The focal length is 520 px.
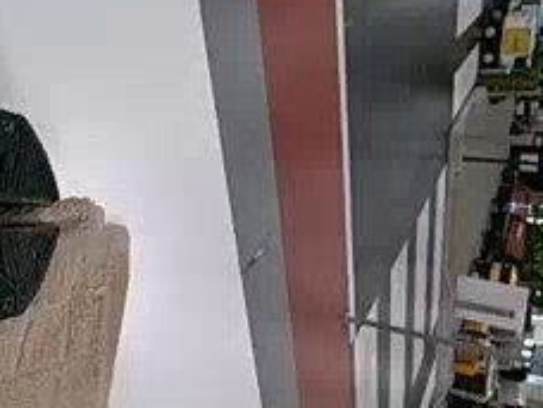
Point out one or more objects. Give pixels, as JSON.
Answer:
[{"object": "towel", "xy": [46, 385]}]

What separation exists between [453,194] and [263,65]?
531.5cm

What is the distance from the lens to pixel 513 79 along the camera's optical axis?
26.209 feet

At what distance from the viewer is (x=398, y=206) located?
448.3 centimetres

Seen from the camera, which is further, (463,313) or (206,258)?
(463,313)

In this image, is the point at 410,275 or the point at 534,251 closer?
the point at 410,275

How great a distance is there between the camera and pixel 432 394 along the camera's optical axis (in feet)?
23.95

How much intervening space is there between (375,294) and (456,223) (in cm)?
372.4

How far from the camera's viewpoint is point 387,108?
3807 millimetres

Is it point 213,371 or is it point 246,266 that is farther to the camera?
point 246,266

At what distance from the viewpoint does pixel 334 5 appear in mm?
2718

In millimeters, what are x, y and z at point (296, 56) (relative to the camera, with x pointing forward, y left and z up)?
(2363, -108, 668)

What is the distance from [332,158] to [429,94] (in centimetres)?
257.1

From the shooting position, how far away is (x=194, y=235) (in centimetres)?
38.0

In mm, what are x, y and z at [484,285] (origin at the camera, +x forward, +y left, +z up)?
(7396, -2953, -1134)

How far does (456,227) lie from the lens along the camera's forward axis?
7.44 m

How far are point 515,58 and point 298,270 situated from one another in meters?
6.89

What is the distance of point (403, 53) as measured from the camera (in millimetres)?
4075
